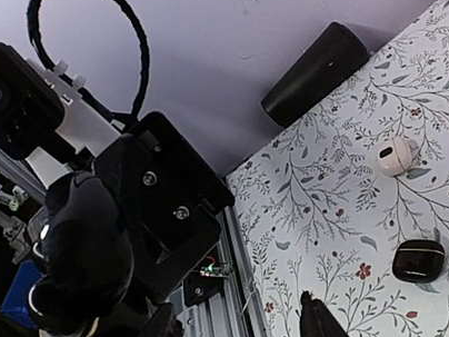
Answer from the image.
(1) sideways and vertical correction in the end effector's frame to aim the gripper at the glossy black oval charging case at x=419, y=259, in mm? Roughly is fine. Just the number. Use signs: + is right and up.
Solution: [+178, -169]
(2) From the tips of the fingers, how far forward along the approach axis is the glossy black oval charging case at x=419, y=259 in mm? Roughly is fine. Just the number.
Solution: 173
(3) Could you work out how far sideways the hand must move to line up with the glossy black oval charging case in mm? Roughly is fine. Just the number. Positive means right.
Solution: +178
